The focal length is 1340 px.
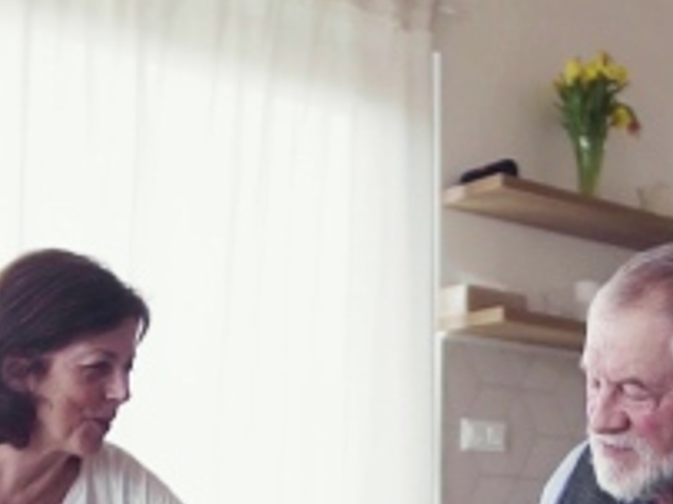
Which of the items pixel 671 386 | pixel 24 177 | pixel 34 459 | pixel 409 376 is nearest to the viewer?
pixel 671 386

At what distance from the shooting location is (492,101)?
3912mm

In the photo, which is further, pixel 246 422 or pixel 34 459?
pixel 246 422

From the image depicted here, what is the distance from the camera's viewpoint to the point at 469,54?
3883 millimetres

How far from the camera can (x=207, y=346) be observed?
3.06 m

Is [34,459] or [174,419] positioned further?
[174,419]

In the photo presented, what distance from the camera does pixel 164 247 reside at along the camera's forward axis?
3058mm

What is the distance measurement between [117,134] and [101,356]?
994mm

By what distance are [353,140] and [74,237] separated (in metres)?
0.85

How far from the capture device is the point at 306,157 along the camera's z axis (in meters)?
3.37

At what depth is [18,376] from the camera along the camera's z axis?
2.13m

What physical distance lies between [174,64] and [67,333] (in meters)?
1.18

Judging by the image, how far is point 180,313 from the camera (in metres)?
3.04

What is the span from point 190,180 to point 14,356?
1.06 meters

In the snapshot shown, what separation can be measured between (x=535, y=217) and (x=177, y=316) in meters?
1.26

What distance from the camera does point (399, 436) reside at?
337 cm

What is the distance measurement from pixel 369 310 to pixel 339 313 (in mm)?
92

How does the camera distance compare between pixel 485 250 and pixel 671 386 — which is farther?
pixel 485 250

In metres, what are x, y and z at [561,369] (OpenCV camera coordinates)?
(0.67, 0.35, 3.94)

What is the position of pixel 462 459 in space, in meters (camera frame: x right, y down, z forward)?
(0.34, 0.56, 3.61)

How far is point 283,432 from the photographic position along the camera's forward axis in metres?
3.14

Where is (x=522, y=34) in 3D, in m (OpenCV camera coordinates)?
(0.55, -0.64, 4.05)

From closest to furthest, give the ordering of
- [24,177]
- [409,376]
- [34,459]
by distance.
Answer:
[34,459], [24,177], [409,376]
